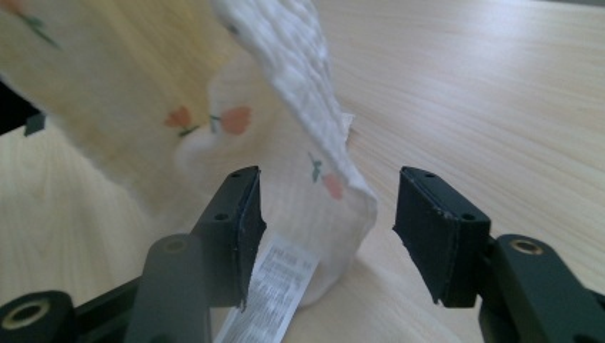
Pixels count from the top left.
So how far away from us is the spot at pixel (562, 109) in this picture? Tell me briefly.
I'd say 0.221m.
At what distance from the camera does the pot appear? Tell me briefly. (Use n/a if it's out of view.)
n/a
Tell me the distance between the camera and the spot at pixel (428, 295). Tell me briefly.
Roughly 0.149m from the viewpoint.
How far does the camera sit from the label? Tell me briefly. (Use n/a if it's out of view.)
0.167m from the camera.
